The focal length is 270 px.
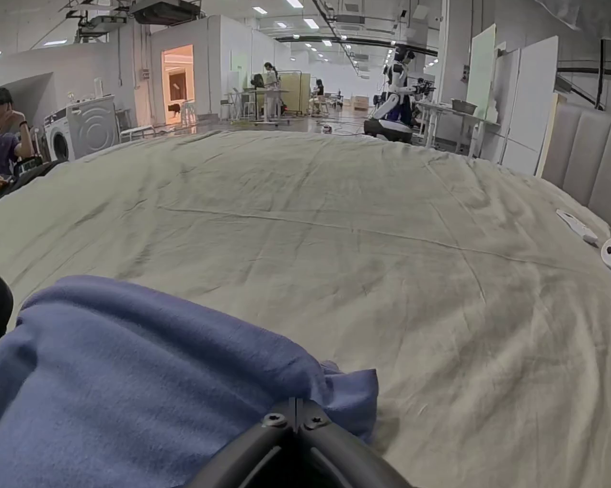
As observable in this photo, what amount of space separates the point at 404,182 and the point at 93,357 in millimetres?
488

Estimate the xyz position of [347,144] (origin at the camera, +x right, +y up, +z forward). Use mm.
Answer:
(119, 287, 751)

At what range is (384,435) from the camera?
10.7 centimetres

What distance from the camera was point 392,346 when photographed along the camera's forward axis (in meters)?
0.157

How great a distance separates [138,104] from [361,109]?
563.5cm

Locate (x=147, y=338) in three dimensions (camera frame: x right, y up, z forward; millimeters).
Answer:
(-83, -47, 121)

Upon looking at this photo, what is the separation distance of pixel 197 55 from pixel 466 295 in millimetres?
7871

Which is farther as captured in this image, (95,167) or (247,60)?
(247,60)

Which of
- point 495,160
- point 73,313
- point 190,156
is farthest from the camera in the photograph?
point 495,160

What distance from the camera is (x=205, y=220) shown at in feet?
0.959

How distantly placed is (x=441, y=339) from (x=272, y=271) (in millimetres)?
137

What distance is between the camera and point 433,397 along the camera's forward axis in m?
0.125

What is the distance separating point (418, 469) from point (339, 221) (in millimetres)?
248

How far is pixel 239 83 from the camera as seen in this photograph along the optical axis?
6.294 metres

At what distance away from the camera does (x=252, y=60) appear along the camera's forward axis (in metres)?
6.084

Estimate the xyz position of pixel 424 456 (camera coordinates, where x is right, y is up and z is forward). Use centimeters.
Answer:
(6.0, -10.1, 9.6)

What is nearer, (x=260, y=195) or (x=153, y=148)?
(x=260, y=195)

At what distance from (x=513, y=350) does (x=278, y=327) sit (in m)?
0.174

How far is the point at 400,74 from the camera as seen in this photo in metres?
3.317

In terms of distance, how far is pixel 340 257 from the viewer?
0.240 metres

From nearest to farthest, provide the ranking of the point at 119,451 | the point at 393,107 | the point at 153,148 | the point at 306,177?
the point at 119,451
the point at 306,177
the point at 153,148
the point at 393,107

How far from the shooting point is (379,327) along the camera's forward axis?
0.559ft

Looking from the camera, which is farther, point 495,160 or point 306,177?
point 495,160
